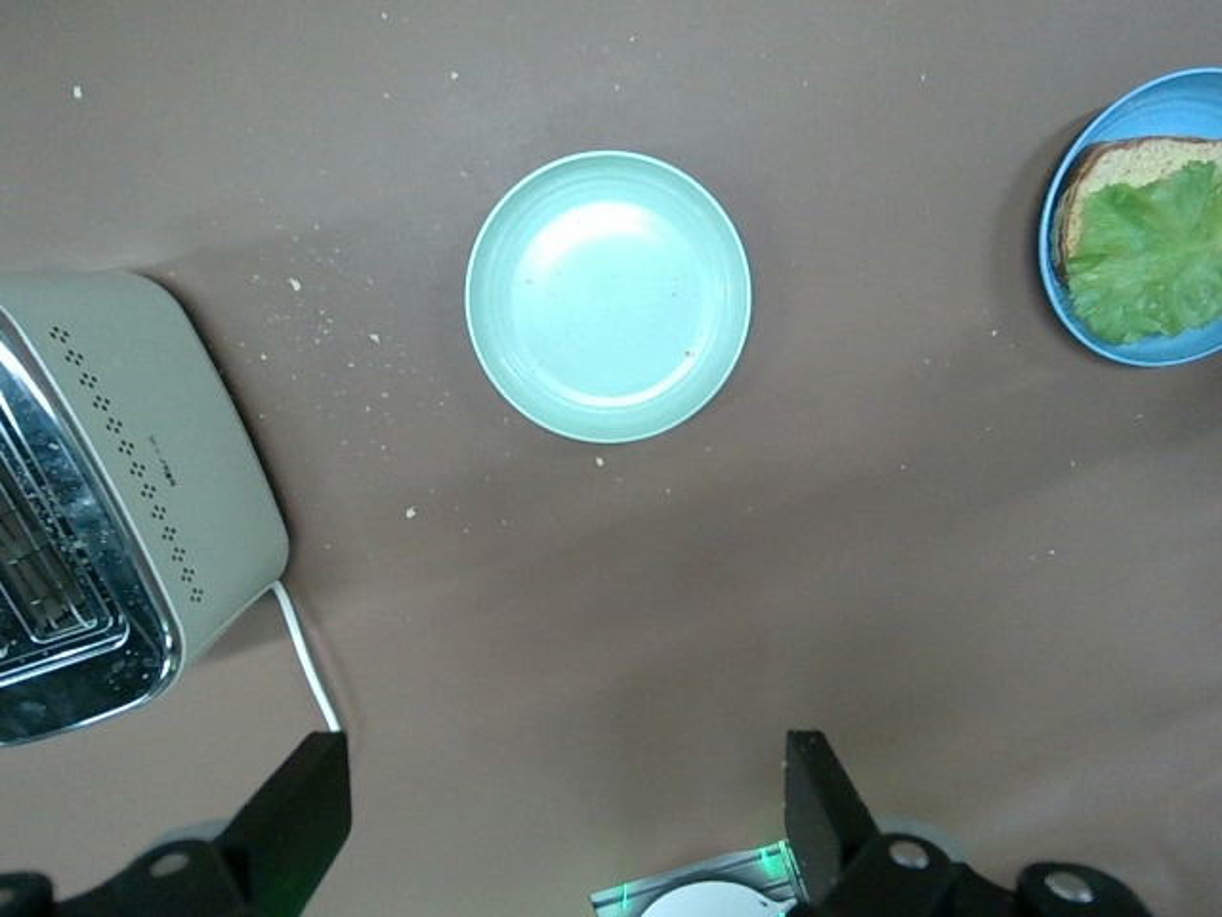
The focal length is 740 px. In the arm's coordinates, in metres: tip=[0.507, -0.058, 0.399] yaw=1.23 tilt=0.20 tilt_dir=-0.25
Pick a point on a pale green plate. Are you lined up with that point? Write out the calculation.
Pale green plate: pixel (608, 295)
Spot straight below the gripper: (591, 396)
Offset right in the image ~ 0.014 m
Offset up in the image ~ 0.072 m
Image right, in the arm's axes = (cos(yaw), sin(yaw)) = (cos(1.23), sin(1.23)) = (0.334, 0.942)
Image up, in the arm's axes = (-sin(yaw), cos(yaw)) = (-0.942, 0.334)
Move = offset right * image right + offset up * image up = 0.014 * (0.334, 0.942) + 0.072 * (-0.942, 0.334) = (-0.063, 0.037) m
Target = tip + move = (0.507, -0.058) + (-0.063, 0.037) = (0.444, -0.021) m
Length of the move = sqrt((-0.063)**2 + 0.037**2) = 0.073 m
Lined up (within 0.02 m)? 0.073 >= 0.02, so no
